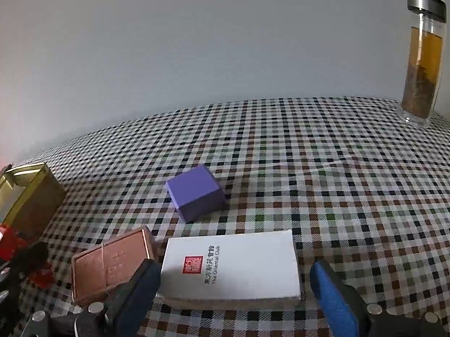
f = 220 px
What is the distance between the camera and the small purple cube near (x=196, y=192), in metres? ~0.165 m
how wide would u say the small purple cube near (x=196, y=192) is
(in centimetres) ~3.7 cm
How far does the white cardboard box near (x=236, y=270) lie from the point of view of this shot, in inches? ~4.3 in
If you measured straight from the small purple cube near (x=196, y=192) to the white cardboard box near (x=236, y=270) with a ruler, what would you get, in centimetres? ~7.6 cm
